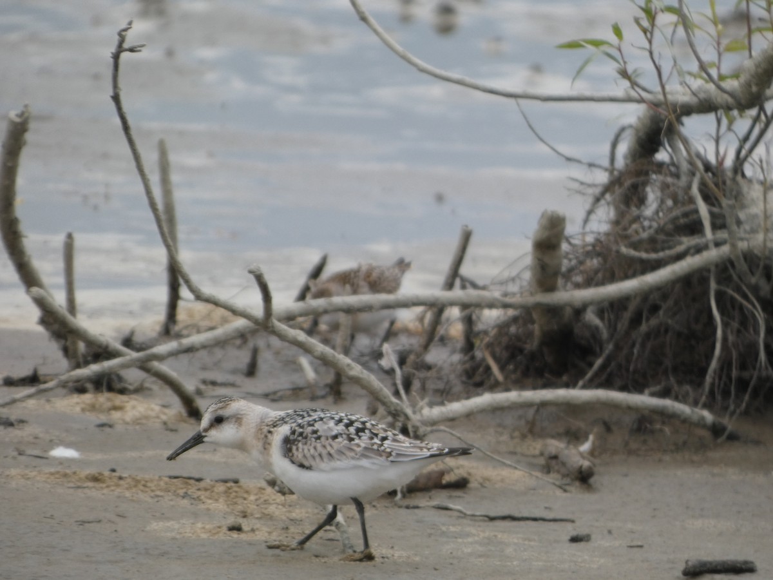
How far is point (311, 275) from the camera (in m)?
17.39
